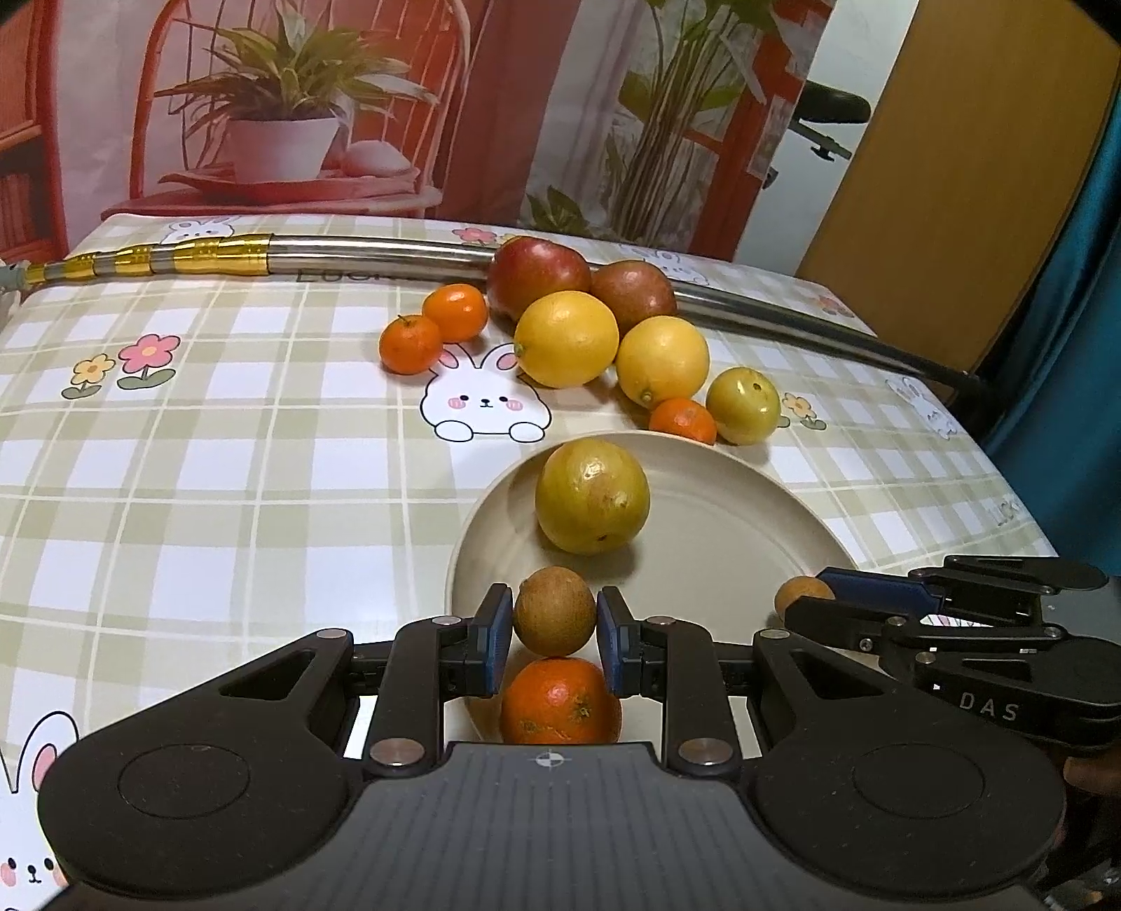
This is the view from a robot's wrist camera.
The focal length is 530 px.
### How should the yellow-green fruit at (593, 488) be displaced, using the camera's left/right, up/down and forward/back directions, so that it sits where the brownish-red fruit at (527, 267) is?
left by 3.0 cm, then up by 13.1 cm, then forward by 11.0 cm

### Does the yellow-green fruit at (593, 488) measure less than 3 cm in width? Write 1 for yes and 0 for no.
0

